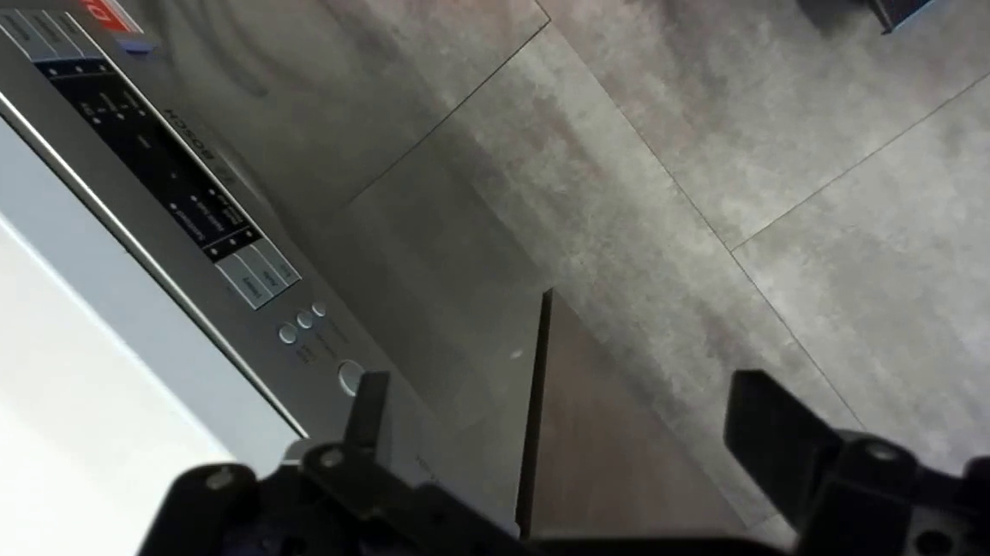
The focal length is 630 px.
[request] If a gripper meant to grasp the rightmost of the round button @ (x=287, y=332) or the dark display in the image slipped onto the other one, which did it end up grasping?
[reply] the dark display
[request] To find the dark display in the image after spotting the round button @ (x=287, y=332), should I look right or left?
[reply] left
